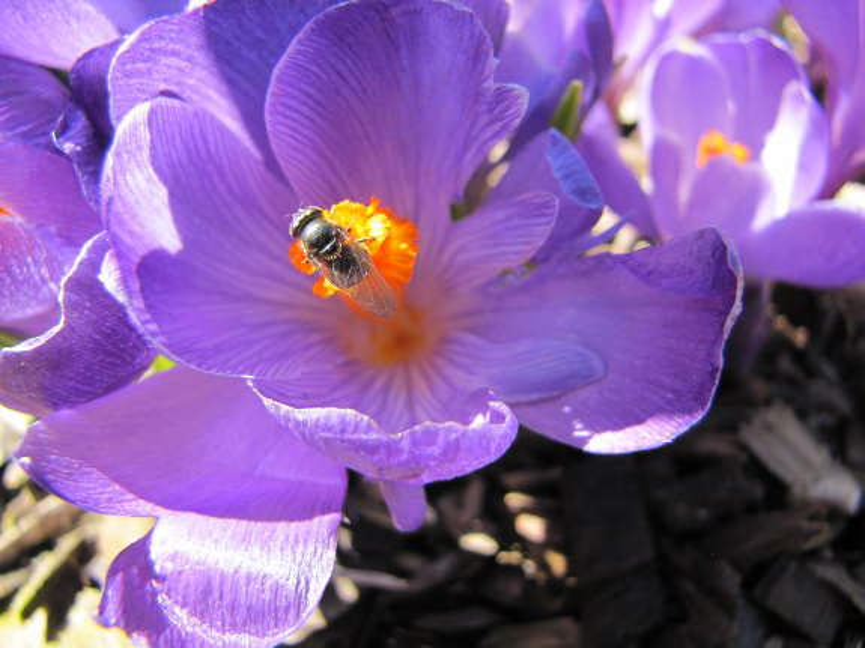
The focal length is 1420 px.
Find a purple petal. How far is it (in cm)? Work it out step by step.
Pixel: (182, 454)
Endpoints: (26, 436), (342, 472)
Size in pixels = sqrt((342 - 26)**2 + (472 - 436)**2) = 318 px
Physical size ~ 2.3 cm
Distance = focal length * physical size / size in pixels = 1420 * 2.3 / 318 = 10.3 cm
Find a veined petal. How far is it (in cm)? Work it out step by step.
Pixel: (206, 244)
Endpoints: (143, 105), (267, 373)
Size in pixels = sqrt((267 - 143)**2 + (373 - 105)**2) = 295 px
Physical size ~ 2.2 cm
Distance = focal length * physical size / size in pixels = 1420 * 2.2 / 295 = 10.6 cm
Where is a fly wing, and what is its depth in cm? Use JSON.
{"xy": [360, 280], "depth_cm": 10.4}
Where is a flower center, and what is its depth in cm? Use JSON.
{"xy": [372, 239], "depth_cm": 10.7}
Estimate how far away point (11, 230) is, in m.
0.11
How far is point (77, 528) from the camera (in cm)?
14.0
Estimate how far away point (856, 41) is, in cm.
12.0
